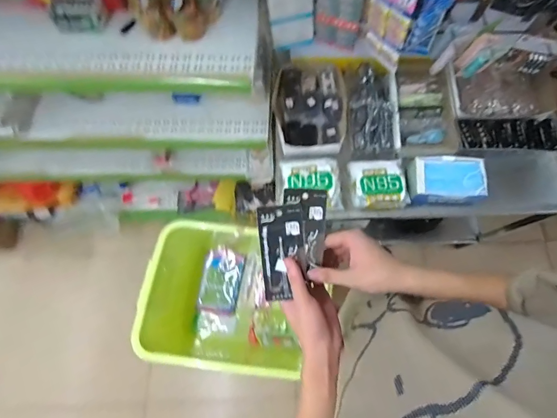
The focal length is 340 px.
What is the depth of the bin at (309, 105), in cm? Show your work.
Edge pixels: (309, 65), (309, 155)
Physical size ≈ 26.0 cm
Apparent size = 155 − 65 = 90 px
Distance from the camera = focal length × physical size ÷ apparent size = 340 × 26.0 ÷ 90 = 98.2 cm
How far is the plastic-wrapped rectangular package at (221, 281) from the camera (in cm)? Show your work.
Edge pixels: (228, 248), (214, 313)
Physical size ≈ 23.9 cm
Apparent size = √((228 − 214)² + (313 − 248)²) = 66 px
Distance from the camera = focal length × physical size ÷ apparent size = 340 × 23.9 ÷ 66 = 123.1 cm
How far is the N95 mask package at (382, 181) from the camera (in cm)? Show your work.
Edge pixels: (349, 184), (406, 184)
Physical size ≈ 14.8 cm
Apparent size = 406 − 349 = 57 px
Distance from the camera = focal length × physical size ÷ apparent size = 340 × 14.8 ÷ 57 = 88.3 cm
